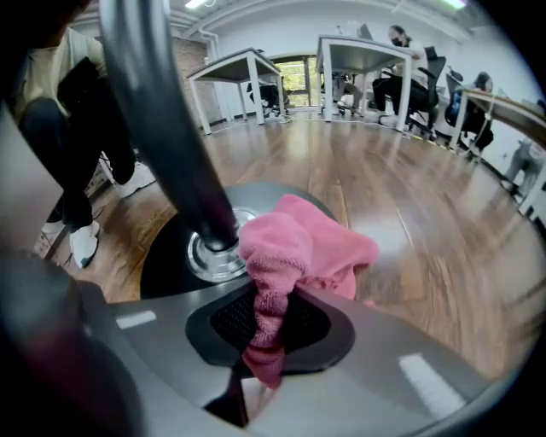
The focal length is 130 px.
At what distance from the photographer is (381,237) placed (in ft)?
0.48

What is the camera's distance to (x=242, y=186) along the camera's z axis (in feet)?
0.80

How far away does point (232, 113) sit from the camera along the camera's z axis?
2664 mm

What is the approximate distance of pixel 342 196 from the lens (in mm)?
219

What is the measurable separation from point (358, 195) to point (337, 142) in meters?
0.38

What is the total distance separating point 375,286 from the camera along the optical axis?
0.11 m

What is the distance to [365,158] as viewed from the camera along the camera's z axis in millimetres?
334

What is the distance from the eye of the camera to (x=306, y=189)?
248mm

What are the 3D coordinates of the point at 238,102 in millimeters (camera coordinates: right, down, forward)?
(-870, -2699, 2469)

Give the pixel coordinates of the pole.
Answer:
(171, 146)

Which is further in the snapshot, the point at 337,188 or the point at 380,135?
the point at 380,135

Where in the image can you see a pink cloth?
(294, 248)

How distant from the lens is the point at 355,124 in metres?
0.85

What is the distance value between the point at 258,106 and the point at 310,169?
1174 mm

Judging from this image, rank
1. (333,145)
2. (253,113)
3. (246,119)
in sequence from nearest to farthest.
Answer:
(333,145)
(246,119)
(253,113)

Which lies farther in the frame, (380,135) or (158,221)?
(380,135)

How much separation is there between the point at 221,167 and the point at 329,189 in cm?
34.8

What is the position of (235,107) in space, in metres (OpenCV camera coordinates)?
(-0.946, -2.636, 2.544)

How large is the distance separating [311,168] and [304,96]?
339.3cm

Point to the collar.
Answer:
(214, 257)
